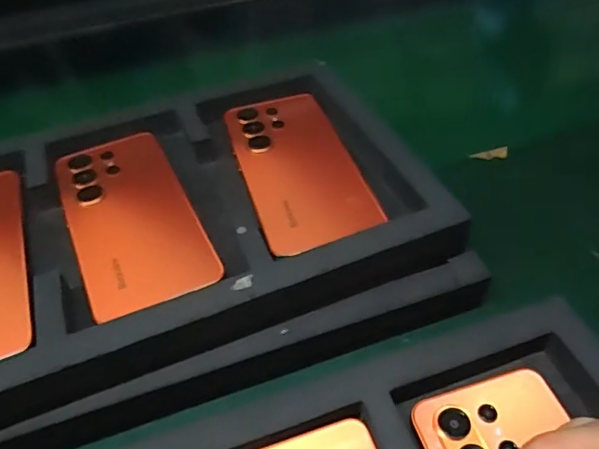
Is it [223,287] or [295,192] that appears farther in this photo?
[295,192]

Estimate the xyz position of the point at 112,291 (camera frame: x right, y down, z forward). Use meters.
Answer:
(-0.109, 0.039, 0.308)

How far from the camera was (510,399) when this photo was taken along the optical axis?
0.933 ft

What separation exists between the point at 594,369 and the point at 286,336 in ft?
0.543

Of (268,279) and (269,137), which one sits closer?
(268,279)

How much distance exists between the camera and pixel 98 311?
0.298 meters

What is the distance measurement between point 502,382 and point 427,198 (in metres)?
0.114

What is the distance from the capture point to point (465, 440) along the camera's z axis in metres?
0.268

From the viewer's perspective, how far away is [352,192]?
0.354 meters

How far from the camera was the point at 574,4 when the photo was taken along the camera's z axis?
3.451 ft

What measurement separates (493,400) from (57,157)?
33.4 centimetres

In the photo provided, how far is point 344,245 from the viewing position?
1.010ft

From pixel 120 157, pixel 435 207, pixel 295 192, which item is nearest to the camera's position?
pixel 435 207

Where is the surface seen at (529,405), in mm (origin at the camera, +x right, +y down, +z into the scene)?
(122, 96, 281)

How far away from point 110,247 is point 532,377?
259mm

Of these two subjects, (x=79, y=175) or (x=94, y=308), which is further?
(x=79, y=175)

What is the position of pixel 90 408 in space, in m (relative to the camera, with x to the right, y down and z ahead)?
(-0.111, 0.097, 0.281)

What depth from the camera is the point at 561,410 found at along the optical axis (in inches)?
10.87

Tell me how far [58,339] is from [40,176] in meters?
0.154

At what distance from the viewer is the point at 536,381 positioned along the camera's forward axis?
28.9 centimetres

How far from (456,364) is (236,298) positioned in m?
0.126

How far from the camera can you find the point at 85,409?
28.0cm

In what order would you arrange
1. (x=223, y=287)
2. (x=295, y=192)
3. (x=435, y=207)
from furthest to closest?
(x=295, y=192), (x=435, y=207), (x=223, y=287)
